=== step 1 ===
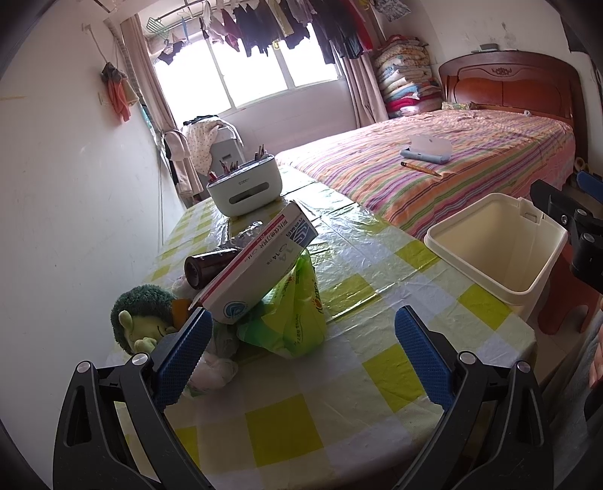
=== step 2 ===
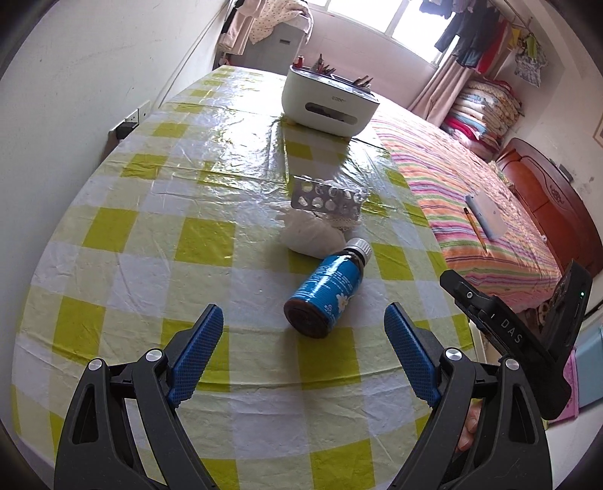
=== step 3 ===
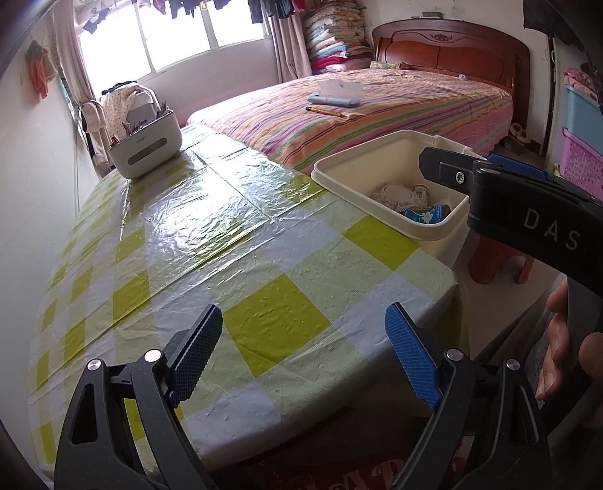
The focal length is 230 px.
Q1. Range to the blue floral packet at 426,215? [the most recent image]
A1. 26.9 cm.

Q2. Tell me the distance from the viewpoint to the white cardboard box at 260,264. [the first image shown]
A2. 19.3 cm.

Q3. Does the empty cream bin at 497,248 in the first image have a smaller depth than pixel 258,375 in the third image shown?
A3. No.

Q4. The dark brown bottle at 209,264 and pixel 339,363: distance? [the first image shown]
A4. 18.1 cm.

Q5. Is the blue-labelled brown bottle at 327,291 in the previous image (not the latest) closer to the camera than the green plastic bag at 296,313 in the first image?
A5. Yes.

